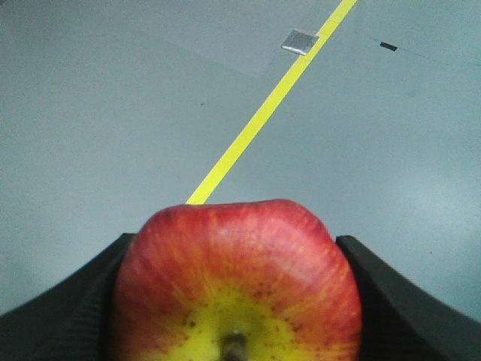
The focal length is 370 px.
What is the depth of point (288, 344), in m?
0.091
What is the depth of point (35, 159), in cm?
146.1
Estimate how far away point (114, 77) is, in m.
1.613
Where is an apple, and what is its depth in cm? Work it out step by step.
Pixel: (249, 281)
Edge pixels: (116, 280), (354, 280)
Apparent size = 354 - 116 = 238 px
True size ~ 6.1 cm
Distance = focal length * true size / apparent size = 370 * 6.1 / 238 = 9.5 cm
